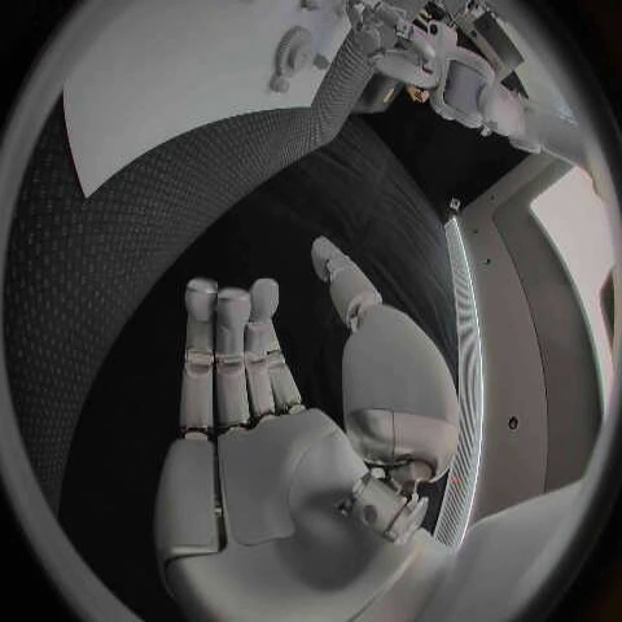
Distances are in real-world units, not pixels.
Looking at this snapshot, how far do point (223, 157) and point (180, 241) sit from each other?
0.375ft

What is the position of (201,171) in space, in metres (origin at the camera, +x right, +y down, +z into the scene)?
(-0.128, -0.137, 0.167)

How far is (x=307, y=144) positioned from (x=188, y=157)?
414 mm

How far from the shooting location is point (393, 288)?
3.071ft

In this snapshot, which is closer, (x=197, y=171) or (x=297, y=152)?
(x=197, y=171)

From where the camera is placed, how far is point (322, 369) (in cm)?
60.8

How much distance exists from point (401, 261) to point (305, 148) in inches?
36.49

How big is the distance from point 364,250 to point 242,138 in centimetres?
84.0

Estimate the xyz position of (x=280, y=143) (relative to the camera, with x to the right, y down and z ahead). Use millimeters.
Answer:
(-52, -274, 295)

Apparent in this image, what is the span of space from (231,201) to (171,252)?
13.4cm

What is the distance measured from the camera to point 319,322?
66.3 cm

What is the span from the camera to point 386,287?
2.989 ft

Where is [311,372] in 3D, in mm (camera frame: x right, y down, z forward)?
(20, 171, 587)

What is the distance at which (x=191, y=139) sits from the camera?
121mm

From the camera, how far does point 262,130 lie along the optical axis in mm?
216

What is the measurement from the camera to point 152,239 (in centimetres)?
15.1

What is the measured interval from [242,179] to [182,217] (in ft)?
0.443

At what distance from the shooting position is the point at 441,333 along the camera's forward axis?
43.15 inches

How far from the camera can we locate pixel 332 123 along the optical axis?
45.6cm
